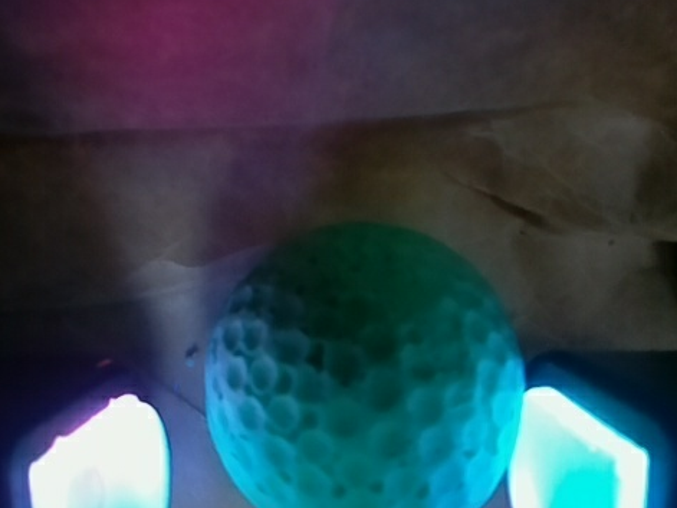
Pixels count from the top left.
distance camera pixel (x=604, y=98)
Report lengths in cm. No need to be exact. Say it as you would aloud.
Seven centimetres.
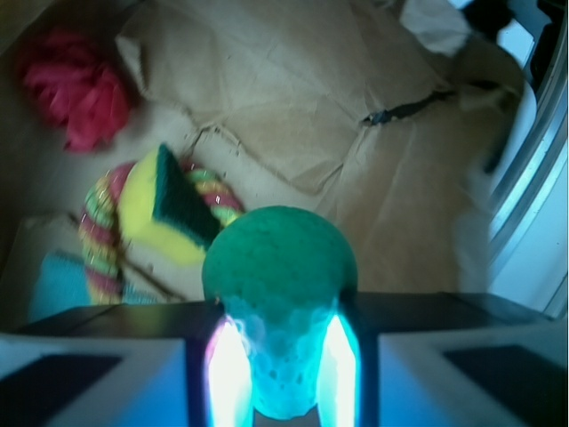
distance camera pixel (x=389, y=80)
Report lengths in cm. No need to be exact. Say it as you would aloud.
Thirteen centimetres.
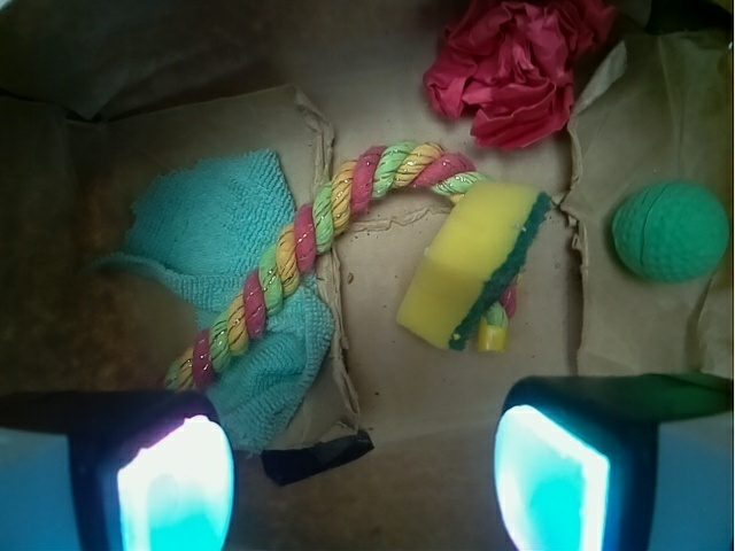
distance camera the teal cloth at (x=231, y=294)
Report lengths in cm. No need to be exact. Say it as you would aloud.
Sixteen centimetres.
